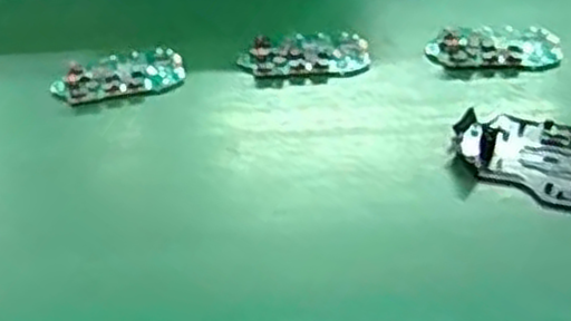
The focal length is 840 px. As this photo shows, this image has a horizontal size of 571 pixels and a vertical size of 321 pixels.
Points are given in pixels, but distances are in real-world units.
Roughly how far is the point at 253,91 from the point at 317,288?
0.18 m

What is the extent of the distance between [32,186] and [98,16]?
0.659 ft

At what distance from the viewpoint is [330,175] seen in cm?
58.1

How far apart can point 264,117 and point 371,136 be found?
0.257 feet

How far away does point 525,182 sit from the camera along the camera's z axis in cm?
57.0

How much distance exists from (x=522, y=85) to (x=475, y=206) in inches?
5.12

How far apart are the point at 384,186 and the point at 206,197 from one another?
0.12 m

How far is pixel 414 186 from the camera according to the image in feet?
1.89

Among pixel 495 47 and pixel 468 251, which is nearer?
pixel 468 251

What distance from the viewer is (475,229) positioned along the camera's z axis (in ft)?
1.82

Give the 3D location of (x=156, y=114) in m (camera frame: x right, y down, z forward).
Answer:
(-0.095, -0.034, 0.612)

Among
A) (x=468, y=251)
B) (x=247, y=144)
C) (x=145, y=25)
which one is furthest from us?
(x=145, y=25)

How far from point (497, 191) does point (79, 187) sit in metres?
0.28

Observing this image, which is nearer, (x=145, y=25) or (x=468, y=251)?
(x=468, y=251)

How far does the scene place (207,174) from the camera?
0.58 meters

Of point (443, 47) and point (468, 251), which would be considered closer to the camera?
point (468, 251)

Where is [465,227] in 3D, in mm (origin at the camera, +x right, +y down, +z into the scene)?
(116, 43, 555)

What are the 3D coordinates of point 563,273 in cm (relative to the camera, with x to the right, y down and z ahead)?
(16.8, 6.8, 52.5)

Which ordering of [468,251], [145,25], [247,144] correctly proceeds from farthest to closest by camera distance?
[145,25] → [247,144] → [468,251]

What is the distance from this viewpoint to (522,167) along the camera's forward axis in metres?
0.57

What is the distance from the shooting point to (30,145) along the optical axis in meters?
0.59

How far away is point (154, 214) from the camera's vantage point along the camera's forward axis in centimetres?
55.4

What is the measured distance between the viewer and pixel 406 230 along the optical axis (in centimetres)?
55.4
